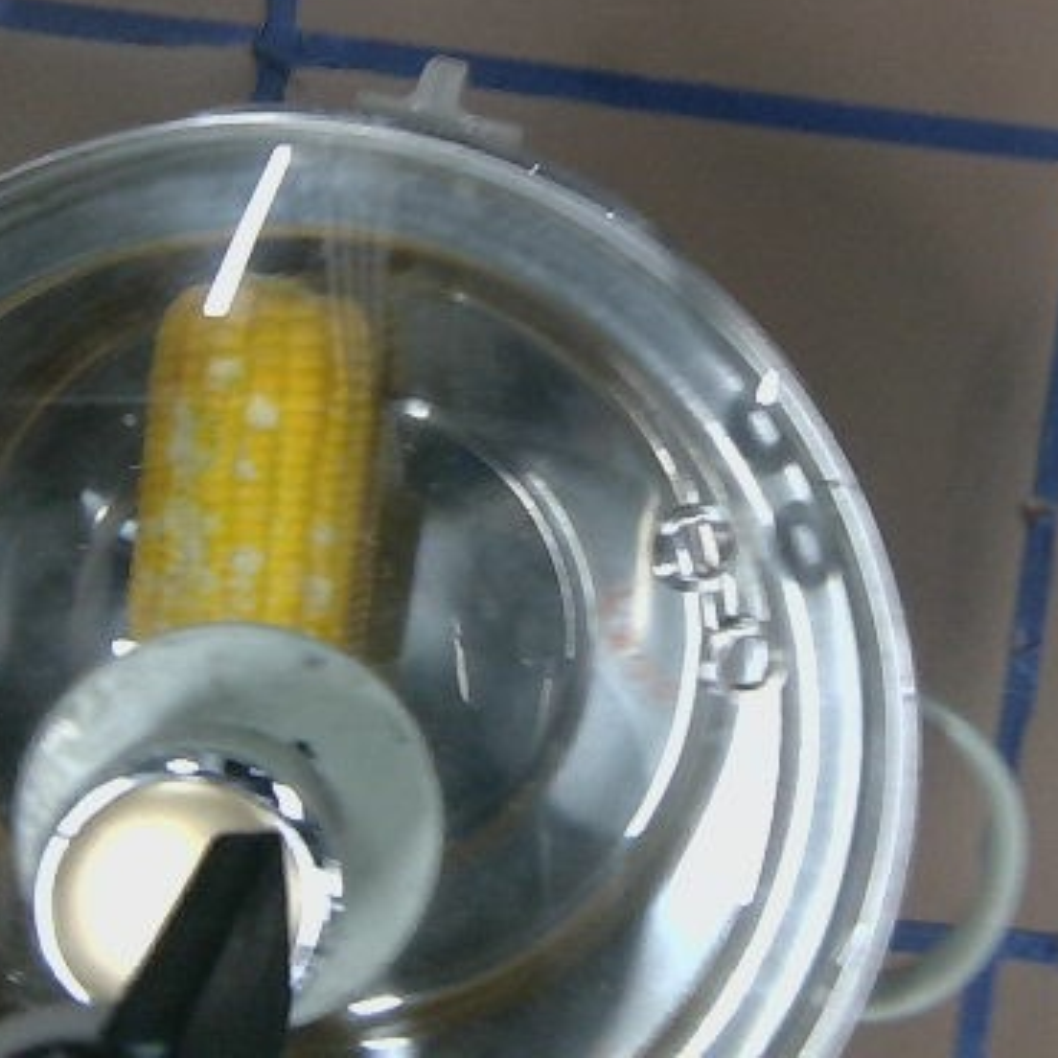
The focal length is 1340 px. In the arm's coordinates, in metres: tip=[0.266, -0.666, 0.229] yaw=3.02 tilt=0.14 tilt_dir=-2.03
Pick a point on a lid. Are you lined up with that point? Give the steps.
Lid: at (300, 475)
Going straight down, the gripper lands at: (598, 606)
Error right in the image: about -0.068 m
Error up in the image: about 0.040 m
Image right, in the arm's axes = (cos(yaw), sin(yaw)) = (cos(3.02), sin(3.02)) = (-0.993, 0.121)
Image up, in the arm's axes = (-sin(yaw), cos(yaw)) = (-0.121, -0.993)
Move = error right * image right + error up * image up = -0.068 * (-0.993, 0.121) + 0.040 * (-0.121, -0.993) = (0.063, -0.048) m
New position = tip + move = (0.266, -0.666) + (0.063, -0.048) = (0.329, -0.714) m
Length of the move = sqrt(0.063^2 + (-0.048)^2) = 0.079 m
Lined up (within 0.02 m)? 0.079 >= 0.02, so no
